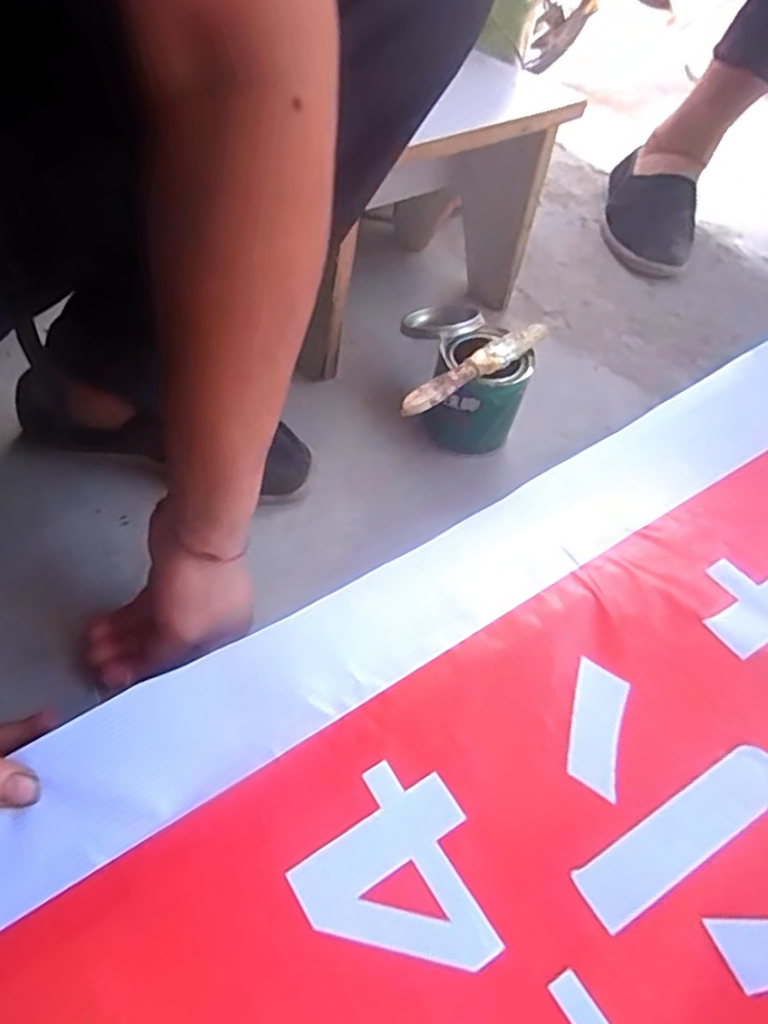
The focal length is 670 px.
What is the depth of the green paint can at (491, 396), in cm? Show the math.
Edges: (496, 332), (451, 454)
Physical span parallel to the image plane ≈ 11.7 cm
Apparent span = √((496 − 451)² + (454 − 332)²) = 130 px
Depth = focal length × physical span / apparent span = 670 × 11.7 / 130 = 60.3 cm
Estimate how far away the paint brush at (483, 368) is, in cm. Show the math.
Edges: (400, 413), (548, 325)
Physical span parallel to the image plane ≈ 14.3 cm
Apparent span = √((548 − 400)² + (413 − 325)²) = 172 px
Depth = focal length × physical span / apparent span = 670 × 14.3 / 172 = 55.7 cm
